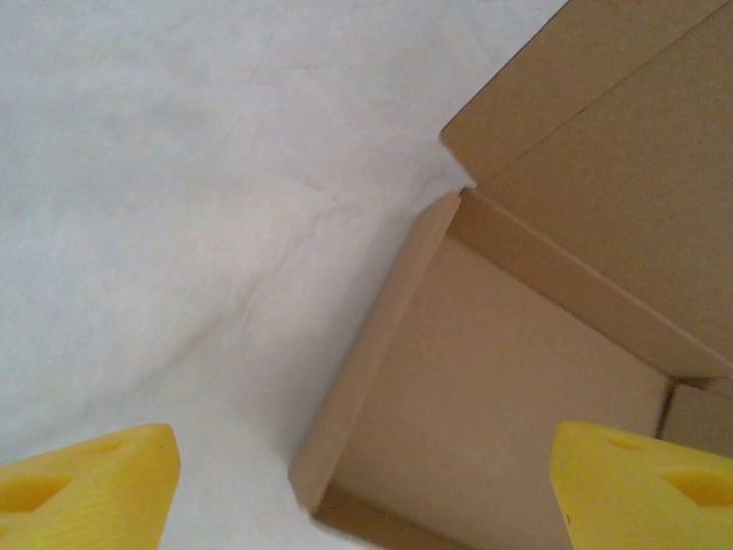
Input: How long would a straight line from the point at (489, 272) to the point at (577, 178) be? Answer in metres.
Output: Approximately 0.085 m.
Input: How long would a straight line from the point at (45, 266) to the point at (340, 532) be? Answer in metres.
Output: Approximately 0.157 m.
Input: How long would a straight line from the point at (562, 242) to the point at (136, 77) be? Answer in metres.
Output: Approximately 0.199 m.
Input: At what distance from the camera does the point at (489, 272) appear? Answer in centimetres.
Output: It's 23.9 cm away.
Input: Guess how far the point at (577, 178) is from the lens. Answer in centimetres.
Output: The camera is 16.1 cm from the point at (577, 178).
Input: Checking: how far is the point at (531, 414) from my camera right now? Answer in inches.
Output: Around 9.5 in.
